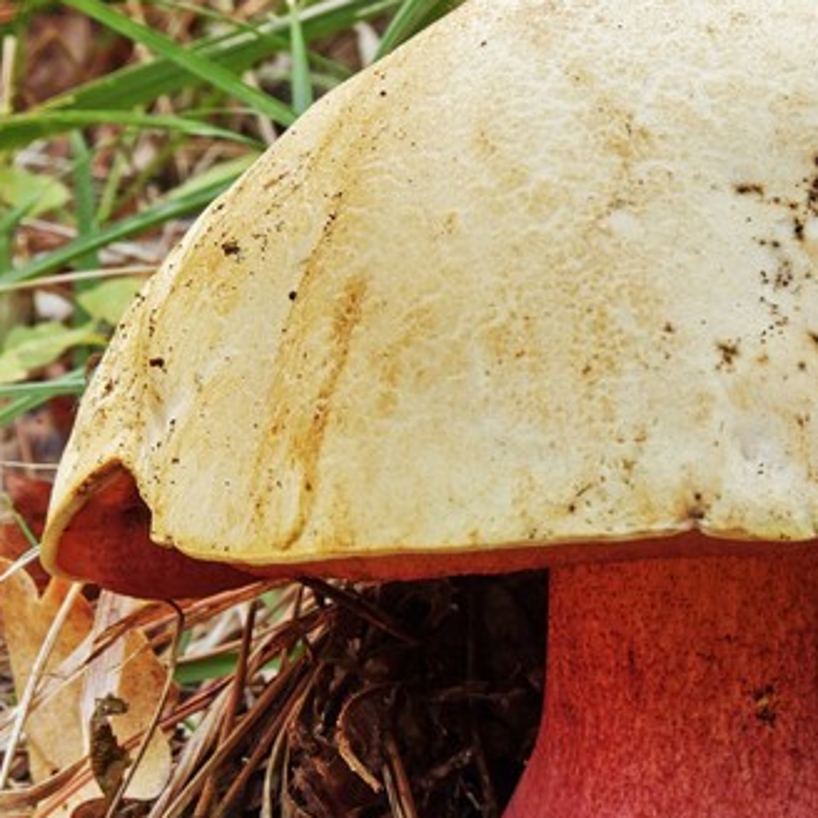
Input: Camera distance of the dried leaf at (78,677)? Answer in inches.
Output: 17.0 inches
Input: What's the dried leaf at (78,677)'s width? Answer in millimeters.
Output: 22 millimeters
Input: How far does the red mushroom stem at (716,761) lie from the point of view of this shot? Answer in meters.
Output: 0.356 meters
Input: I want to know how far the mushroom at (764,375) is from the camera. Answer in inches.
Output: 11.4 inches
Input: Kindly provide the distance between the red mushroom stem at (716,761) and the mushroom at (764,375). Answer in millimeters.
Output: 81 millimeters
